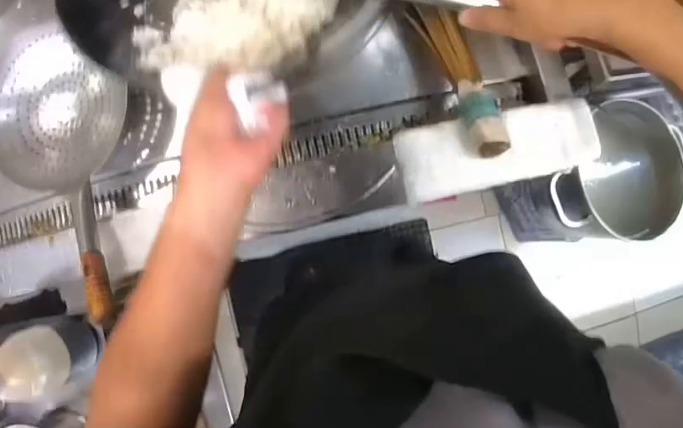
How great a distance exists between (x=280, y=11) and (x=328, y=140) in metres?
0.26

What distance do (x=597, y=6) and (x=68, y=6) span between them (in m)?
0.60

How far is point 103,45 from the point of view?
22.74 inches

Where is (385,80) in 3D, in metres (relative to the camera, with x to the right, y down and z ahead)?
(0.068, -0.202, 0.764)

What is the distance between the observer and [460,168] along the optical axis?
662 millimetres

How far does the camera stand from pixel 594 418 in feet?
0.72

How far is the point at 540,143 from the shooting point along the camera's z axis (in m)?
0.66

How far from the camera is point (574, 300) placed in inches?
60.25

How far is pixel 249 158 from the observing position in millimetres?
406

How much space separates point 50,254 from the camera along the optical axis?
0.68m

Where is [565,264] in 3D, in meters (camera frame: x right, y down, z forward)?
(0.720, 0.153, 1.539)

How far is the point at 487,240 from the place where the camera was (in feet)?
4.74

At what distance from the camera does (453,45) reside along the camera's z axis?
0.69 metres

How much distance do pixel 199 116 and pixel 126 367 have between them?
208 mm

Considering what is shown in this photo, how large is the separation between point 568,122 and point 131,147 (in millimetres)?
651

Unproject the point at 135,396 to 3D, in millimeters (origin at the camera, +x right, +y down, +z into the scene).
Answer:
(-157, 140, 356)

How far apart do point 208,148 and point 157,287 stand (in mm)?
116
